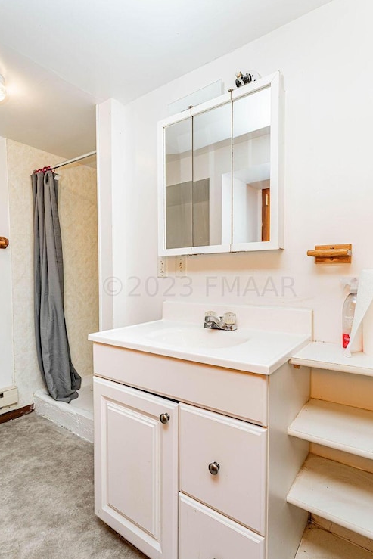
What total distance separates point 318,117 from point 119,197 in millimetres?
1133

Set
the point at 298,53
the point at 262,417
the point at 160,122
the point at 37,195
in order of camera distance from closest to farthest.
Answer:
the point at 262,417 → the point at 298,53 → the point at 160,122 → the point at 37,195

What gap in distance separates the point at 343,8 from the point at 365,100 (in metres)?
0.38

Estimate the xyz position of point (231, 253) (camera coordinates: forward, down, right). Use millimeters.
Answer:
(1367, -122, 220)

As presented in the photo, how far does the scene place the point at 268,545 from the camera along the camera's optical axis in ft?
2.44

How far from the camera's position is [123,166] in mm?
1780

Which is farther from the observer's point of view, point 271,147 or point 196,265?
point 196,265

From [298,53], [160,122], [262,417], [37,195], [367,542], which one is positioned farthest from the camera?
[37,195]

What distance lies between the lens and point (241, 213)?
128 cm

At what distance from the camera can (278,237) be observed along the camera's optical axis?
1.16m

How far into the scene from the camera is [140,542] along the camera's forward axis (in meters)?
1.01

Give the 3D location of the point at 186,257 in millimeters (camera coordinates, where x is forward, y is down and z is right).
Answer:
(1531, -115, 5)

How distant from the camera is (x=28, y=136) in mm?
2177

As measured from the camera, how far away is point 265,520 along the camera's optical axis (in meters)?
0.73

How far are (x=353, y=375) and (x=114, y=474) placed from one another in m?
0.99

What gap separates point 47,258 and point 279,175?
5.98 feet

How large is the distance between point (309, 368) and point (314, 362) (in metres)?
0.31

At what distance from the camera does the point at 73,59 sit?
55.8 inches

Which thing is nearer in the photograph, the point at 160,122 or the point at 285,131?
the point at 285,131

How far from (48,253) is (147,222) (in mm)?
994

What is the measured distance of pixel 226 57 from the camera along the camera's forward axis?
137 cm

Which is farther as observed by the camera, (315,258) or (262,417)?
(315,258)

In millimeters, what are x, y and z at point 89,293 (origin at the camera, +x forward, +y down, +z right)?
(2667, 130, -884)
